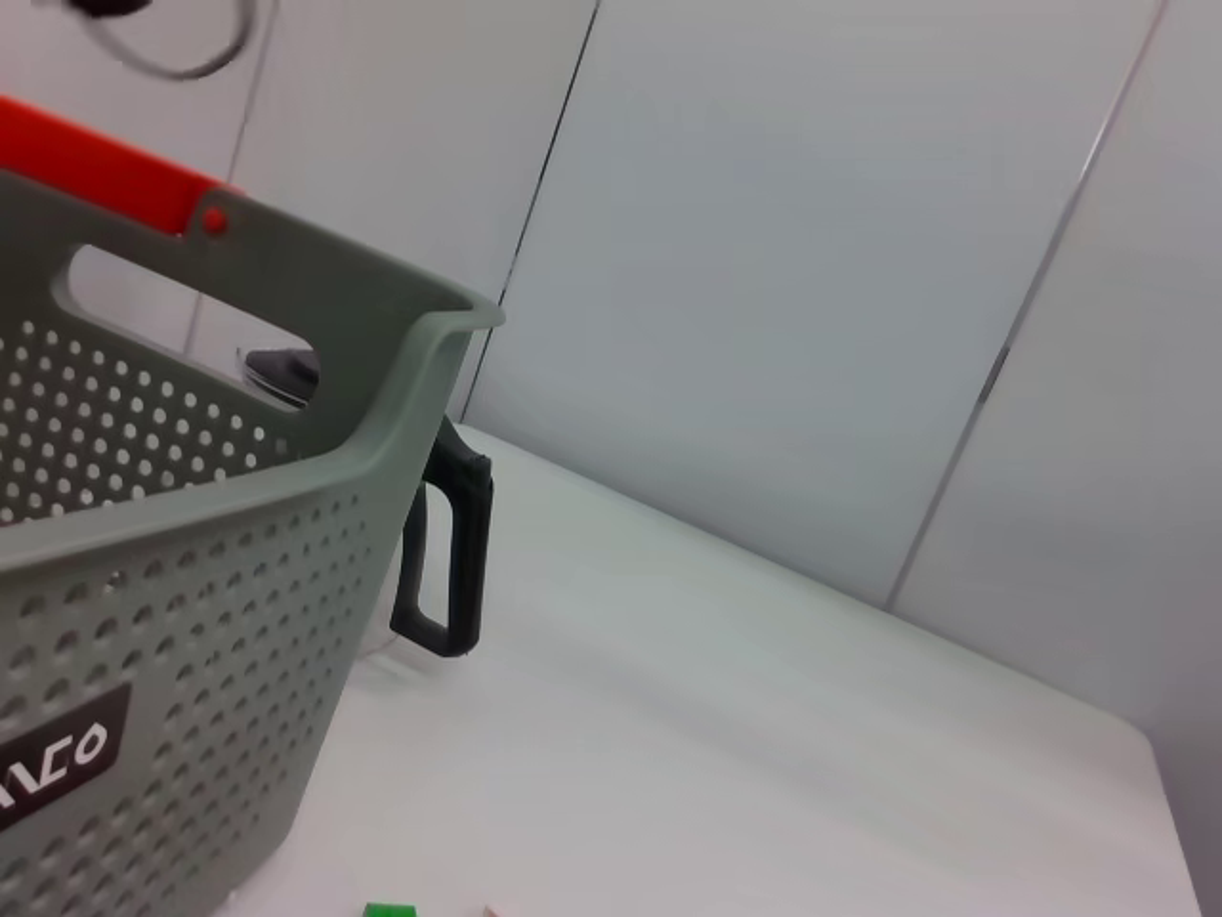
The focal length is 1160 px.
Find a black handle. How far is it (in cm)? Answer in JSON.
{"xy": [461, 472], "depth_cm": 49.8}
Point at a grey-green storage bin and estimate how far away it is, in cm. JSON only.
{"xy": [197, 533], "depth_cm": 24.1}
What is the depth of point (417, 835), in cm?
42.6
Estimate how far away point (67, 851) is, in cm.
24.8
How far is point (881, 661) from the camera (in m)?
0.79
